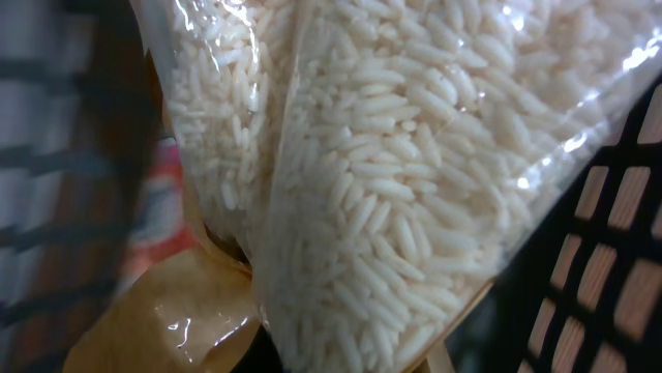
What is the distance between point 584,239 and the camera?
174 mm

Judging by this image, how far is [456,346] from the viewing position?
0.213m

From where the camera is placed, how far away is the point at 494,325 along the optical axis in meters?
0.209
